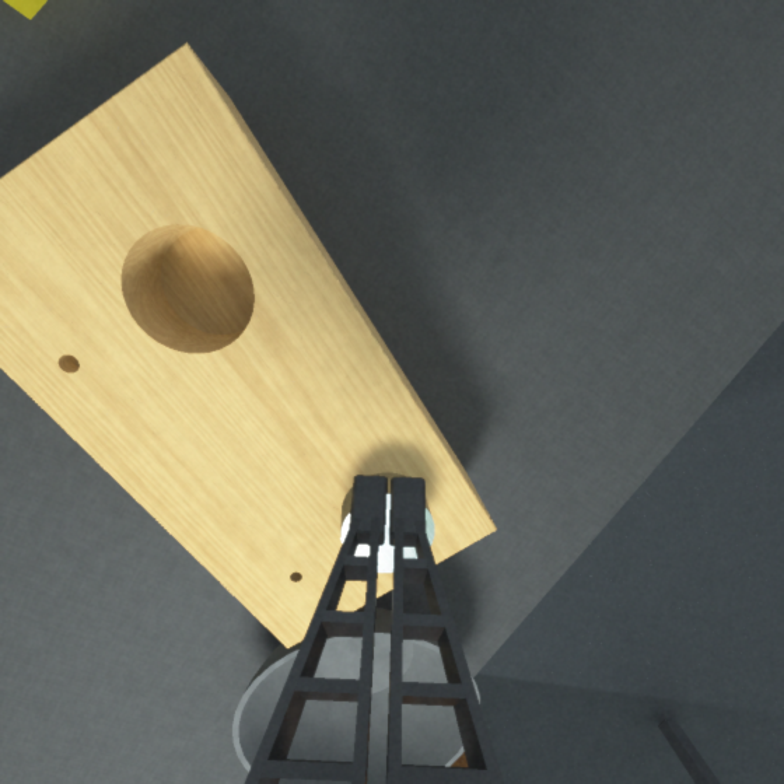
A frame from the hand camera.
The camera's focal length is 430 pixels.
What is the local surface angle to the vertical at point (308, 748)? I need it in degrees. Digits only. 32
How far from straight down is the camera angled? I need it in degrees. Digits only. 20
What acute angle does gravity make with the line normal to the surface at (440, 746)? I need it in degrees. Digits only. 71
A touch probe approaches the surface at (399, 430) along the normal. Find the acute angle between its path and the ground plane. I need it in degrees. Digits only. 90
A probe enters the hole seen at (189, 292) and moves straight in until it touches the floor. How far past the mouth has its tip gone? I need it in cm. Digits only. 3
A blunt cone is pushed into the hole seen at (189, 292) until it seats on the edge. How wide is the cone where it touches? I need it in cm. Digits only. 4
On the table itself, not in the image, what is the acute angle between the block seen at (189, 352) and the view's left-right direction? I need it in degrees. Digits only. 59
